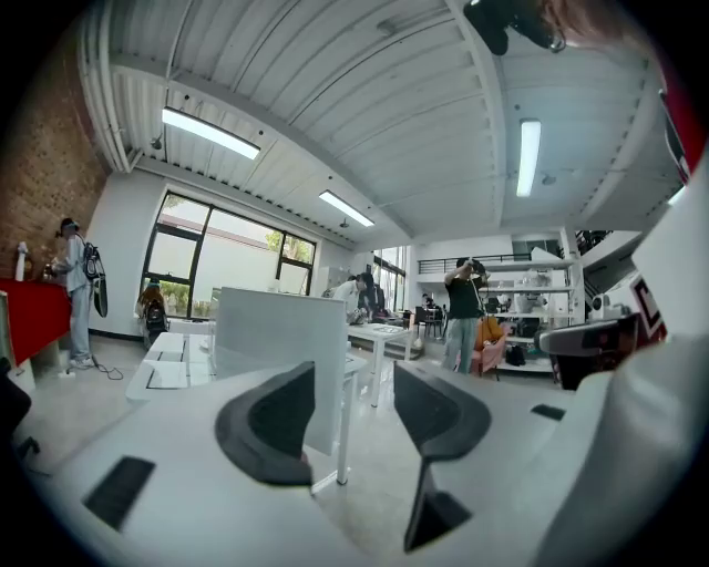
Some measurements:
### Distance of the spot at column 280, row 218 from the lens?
124.1 in

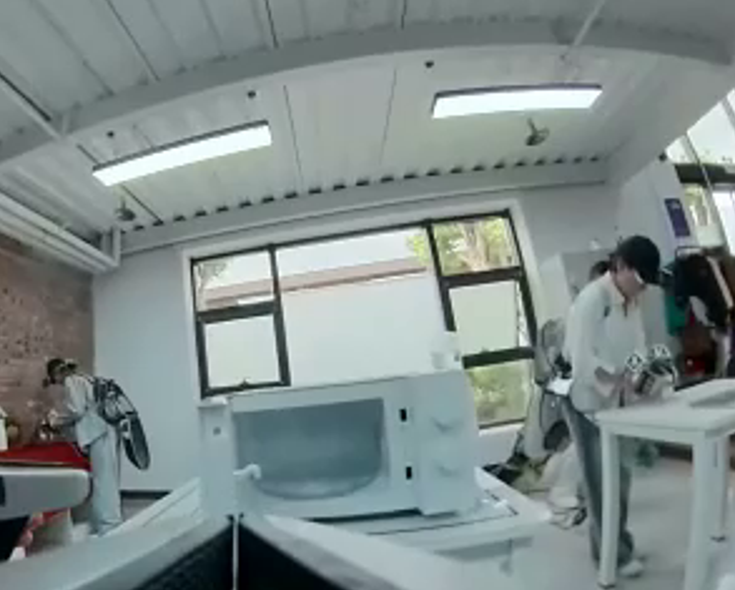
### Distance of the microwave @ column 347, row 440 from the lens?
24.9 in

